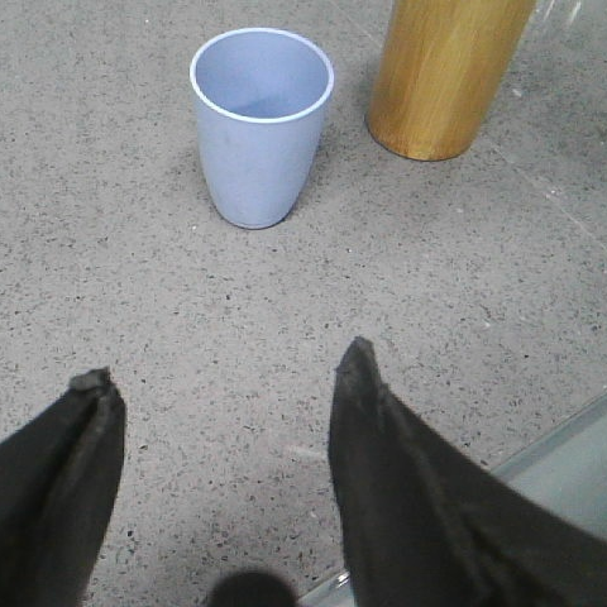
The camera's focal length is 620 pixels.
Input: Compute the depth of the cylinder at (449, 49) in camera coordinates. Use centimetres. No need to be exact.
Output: About 38 cm.
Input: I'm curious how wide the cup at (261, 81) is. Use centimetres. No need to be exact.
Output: roughly 7 cm
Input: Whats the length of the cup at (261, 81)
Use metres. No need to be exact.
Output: Best guess, 0.12 m.
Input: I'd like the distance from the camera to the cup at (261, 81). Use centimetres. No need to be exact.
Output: It's 38 cm away.
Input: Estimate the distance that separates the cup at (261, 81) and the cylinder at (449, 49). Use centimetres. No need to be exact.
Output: I get 11 cm.
